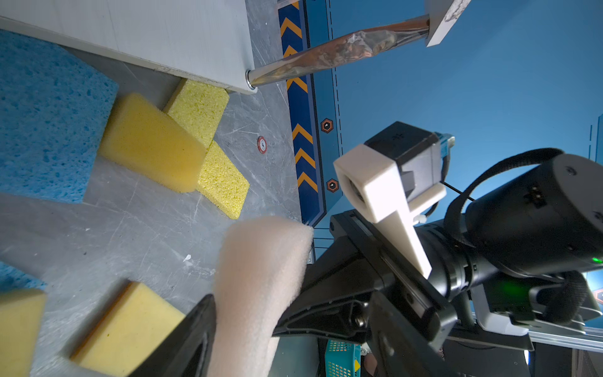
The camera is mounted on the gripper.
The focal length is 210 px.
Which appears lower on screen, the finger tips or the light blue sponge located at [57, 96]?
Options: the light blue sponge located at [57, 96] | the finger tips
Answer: the finger tips
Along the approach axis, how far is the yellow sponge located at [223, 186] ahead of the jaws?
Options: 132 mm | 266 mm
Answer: 266 mm
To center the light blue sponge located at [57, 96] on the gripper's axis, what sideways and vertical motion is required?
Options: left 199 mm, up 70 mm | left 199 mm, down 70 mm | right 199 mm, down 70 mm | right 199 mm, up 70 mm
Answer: left 199 mm, up 70 mm
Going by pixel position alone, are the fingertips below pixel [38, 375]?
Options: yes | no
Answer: no
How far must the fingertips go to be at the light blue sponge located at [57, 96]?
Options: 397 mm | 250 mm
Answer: 250 mm
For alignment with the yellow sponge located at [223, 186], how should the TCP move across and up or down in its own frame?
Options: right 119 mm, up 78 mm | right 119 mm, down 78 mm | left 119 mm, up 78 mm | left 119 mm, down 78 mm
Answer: left 119 mm, down 78 mm
